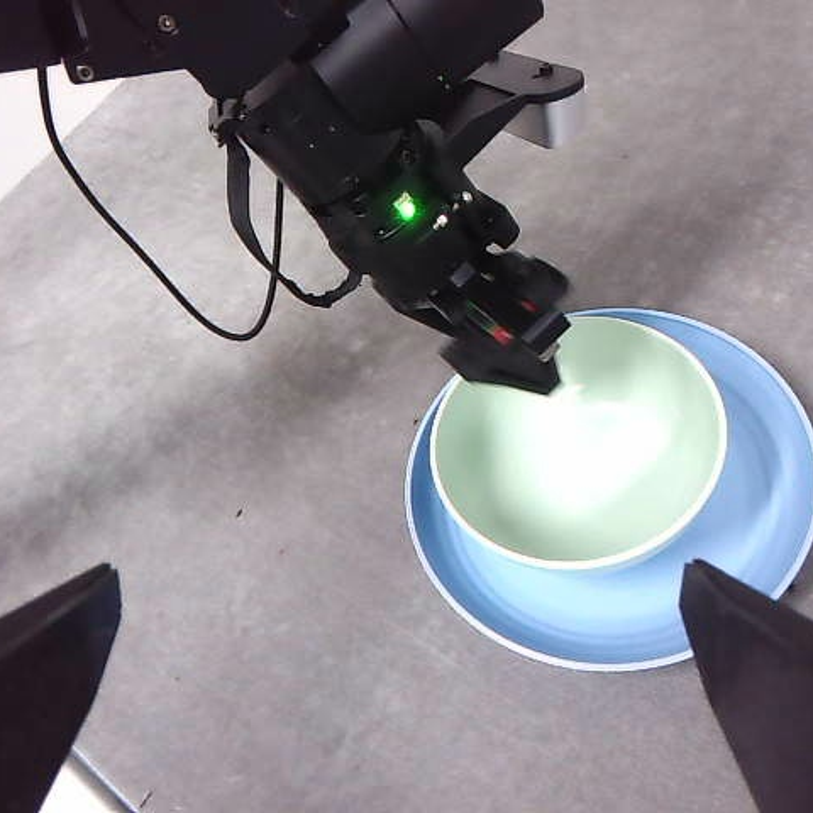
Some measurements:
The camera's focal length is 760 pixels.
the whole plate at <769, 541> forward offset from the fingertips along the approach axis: 20.5 cm.
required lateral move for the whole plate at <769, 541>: Right.
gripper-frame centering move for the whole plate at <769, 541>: Right: 17.2 cm, then down: 11.7 cm.
